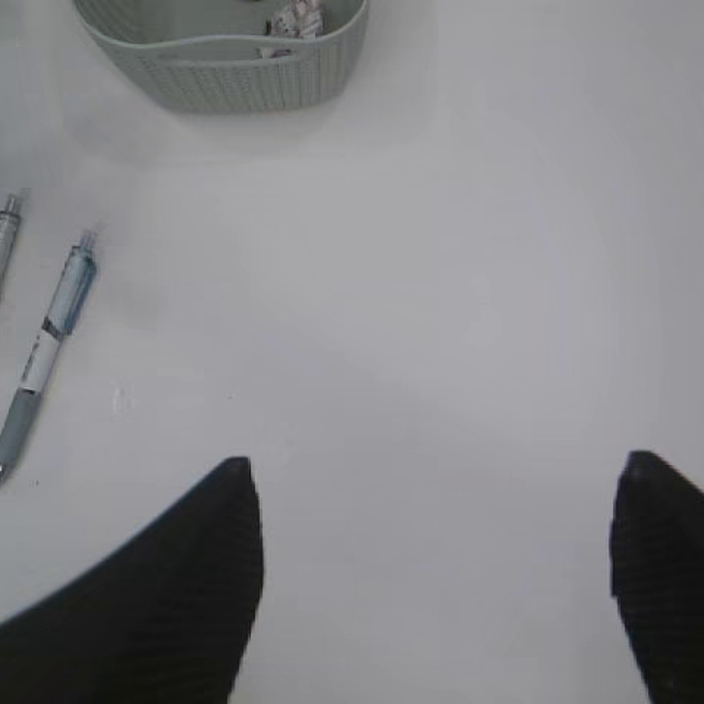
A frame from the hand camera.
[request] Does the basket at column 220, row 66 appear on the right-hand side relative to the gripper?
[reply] No.
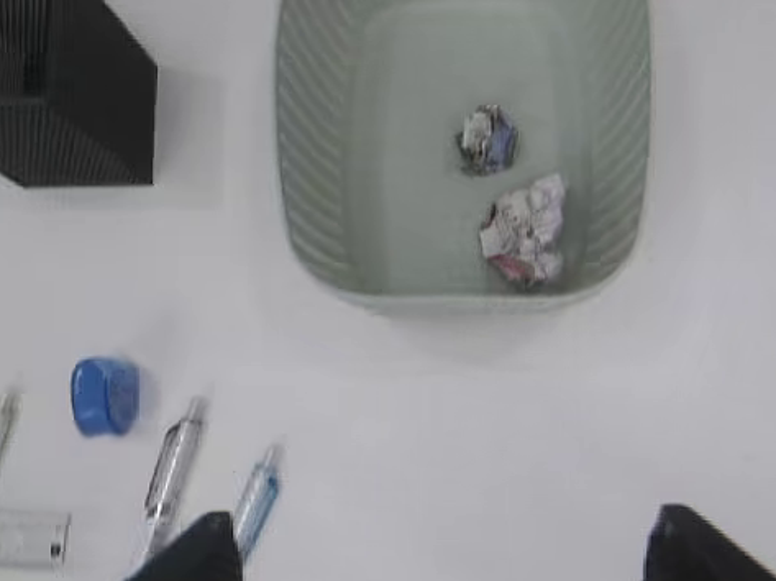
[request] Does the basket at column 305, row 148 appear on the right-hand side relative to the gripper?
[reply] No.
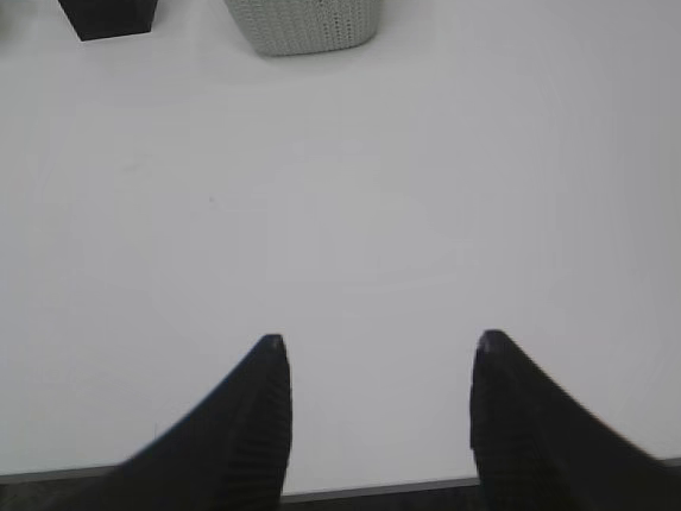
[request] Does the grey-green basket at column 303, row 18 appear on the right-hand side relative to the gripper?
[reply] No.
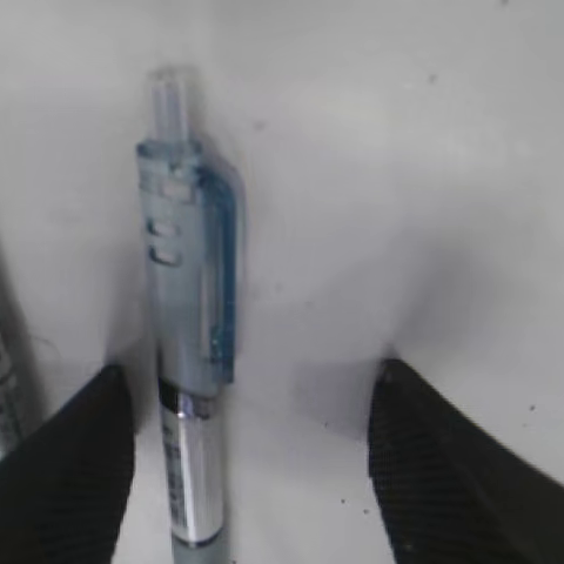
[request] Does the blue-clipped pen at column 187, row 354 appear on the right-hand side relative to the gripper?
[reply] No.
